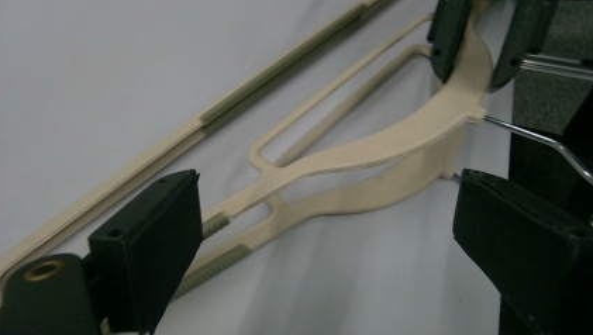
What distance is there between point (x=138, y=279) and point (x=403, y=134)? I need it in centimetres. Round it. Just the number. 11
What distance is there between point (x=175, y=75) and point (x=96, y=224)? I need it in centimetres. Round it. Just the number. 12
What distance is there between point (x=254, y=147) and point (x=10, y=152)? I need it in centimetres. Round it. Just the number. 16
Depth to point (x=254, y=147), please. I need it in centimetres. Round it. Just the number. 18
